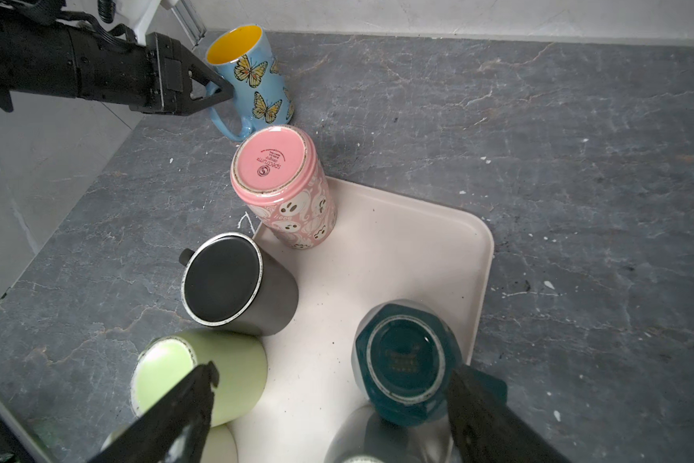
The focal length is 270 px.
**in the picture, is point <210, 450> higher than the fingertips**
no

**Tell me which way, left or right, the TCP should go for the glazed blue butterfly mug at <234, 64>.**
left

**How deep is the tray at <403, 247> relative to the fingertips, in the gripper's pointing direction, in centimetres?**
20.2 centimetres

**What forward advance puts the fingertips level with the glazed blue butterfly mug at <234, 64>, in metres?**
0.320 metres

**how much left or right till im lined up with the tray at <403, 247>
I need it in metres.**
right 0.088 metres

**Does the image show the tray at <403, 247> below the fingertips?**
no

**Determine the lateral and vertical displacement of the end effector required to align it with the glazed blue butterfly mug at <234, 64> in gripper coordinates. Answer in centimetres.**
left 11.3 centimetres and up 10.6 centimetres

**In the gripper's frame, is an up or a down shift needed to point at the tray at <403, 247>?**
down

